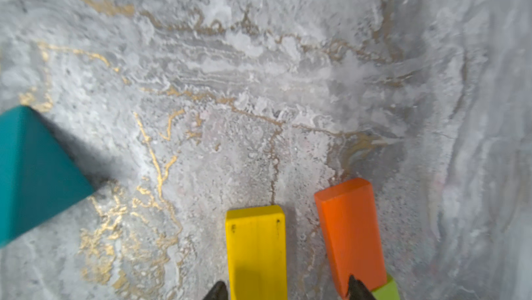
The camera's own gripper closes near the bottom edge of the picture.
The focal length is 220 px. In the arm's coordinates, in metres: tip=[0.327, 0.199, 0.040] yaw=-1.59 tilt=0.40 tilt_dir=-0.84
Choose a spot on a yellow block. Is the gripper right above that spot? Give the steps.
Yellow block: at (254, 226)
Where the gripper would land: (280, 266)
Offset right in the picture: about -0.012 m
Offset up in the picture: about 0.022 m
Picture right, in the arm's axes = (cos(yaw), sin(yaw)) = (cos(-1.59), sin(-1.59)) = (-0.019, -1.000)
Picture up, in the arm's axes = (-sin(yaw), cos(yaw)) = (1.000, -0.019)
Move = offset right * picture right + offset up * picture up = -0.012 * (-0.019, -1.000) + 0.022 * (1.000, -0.019) = (0.022, 0.012) m
New position = tip + move = (0.327, 0.199) + (0.022, 0.012) = (0.349, 0.211) m
Length of the move = sqrt(0.022^2 + 0.012^2) = 0.025 m
Lined up (within 0.02 m)? 0.025 >= 0.02, so no
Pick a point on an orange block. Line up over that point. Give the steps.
Orange block: at (346, 208)
Where the gripper would land: (280, 266)
Offset right in the picture: about 0.034 m
Offset up in the picture: about 0.027 m
Picture right, in the arm's axes = (cos(yaw), sin(yaw)) = (cos(-1.59), sin(-1.59)) = (-0.019, -1.000)
Picture up, in the arm's axes = (-sin(yaw), cos(yaw)) = (1.000, -0.019)
Move = offset right * picture right + offset up * picture up = 0.034 * (-0.019, -1.000) + 0.027 * (1.000, -0.019) = (0.026, -0.035) m
New position = tip + move = (0.327, 0.199) + (0.026, -0.035) = (0.353, 0.164) m
Length of the move = sqrt(0.026^2 + (-0.035)^2) = 0.044 m
Lined up to begin with (within 0.02 m)? 0.044 >= 0.02, so no
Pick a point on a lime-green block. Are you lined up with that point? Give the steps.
Lime-green block: at (386, 293)
Where the gripper would land: (280, 266)
Offset right in the picture: about 0.063 m
Offset up in the picture: about -0.025 m
Picture right, in the arm's axes = (cos(yaw), sin(yaw)) = (cos(-1.59), sin(-1.59)) = (-0.019, -1.000)
Picture up, in the arm's axes = (-sin(yaw), cos(yaw)) = (1.000, -0.019)
Move = offset right * picture right + offset up * picture up = 0.063 * (-0.019, -1.000) + (-0.025) * (1.000, -0.019) = (-0.026, -0.063) m
New position = tip + move = (0.327, 0.199) + (-0.026, -0.063) = (0.301, 0.136) m
Length of the move = sqrt((-0.026)^2 + (-0.063)^2) = 0.068 m
Lined up (within 0.02 m)? 0.068 >= 0.02, so no
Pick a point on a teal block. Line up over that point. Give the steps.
Teal block: at (35, 182)
Where the gripper would land: (280, 266)
Offset right in the picture: about -0.087 m
Offset up in the picture: about 0.048 m
Picture right, in the arm's axes = (cos(yaw), sin(yaw)) = (cos(-1.59), sin(-1.59)) = (-0.019, -1.000)
Picture up, in the arm's axes = (-sin(yaw), cos(yaw)) = (1.000, -0.019)
Move = offset right * picture right + offset up * picture up = -0.087 * (-0.019, -1.000) + 0.048 * (1.000, -0.019) = (0.050, 0.086) m
New position = tip + move = (0.327, 0.199) + (0.050, 0.086) = (0.377, 0.285) m
Length of the move = sqrt(0.050^2 + 0.086^2) = 0.099 m
Lined up to begin with (within 0.02 m)? 0.099 >= 0.02, so no
